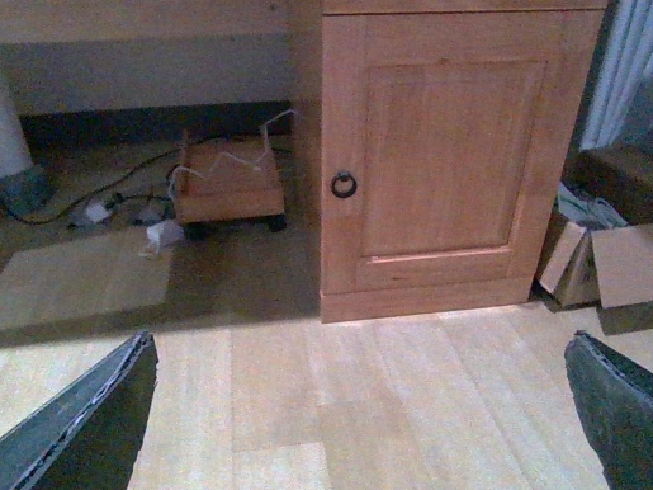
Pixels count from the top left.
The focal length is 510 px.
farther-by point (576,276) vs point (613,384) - 77.7 centimeters
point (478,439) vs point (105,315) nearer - point (478,439)
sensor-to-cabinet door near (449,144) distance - 79.1 centimeters
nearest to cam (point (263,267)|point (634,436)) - point (634,436)
